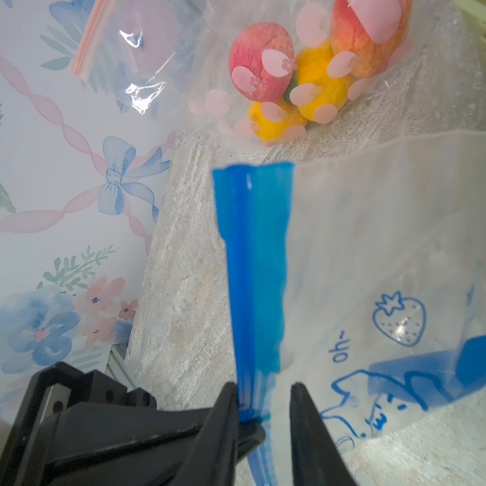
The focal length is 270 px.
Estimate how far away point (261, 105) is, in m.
0.27
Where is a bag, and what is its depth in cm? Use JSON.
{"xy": [290, 58], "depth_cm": 21.5}
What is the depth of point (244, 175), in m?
0.07
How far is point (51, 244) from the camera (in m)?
0.49
